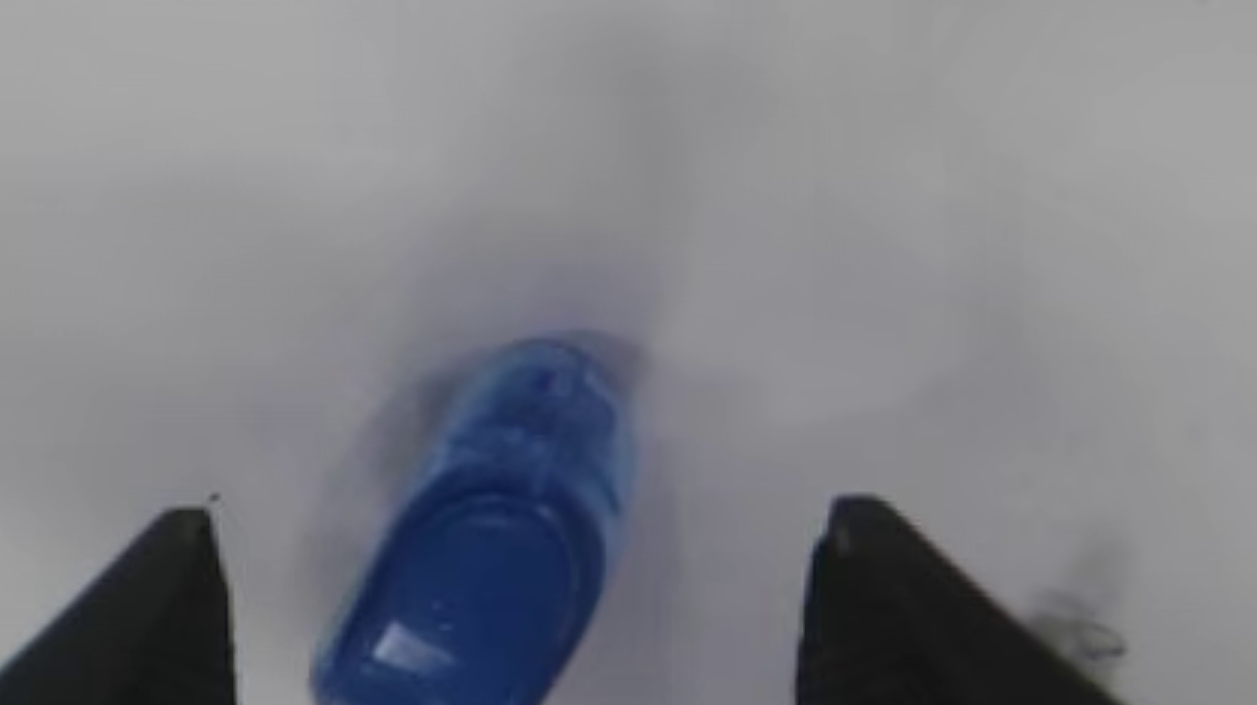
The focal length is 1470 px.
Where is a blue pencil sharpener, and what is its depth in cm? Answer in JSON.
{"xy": [487, 553], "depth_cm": 12.5}
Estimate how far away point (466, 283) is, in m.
0.156
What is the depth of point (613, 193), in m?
0.153
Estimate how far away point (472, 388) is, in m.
0.148
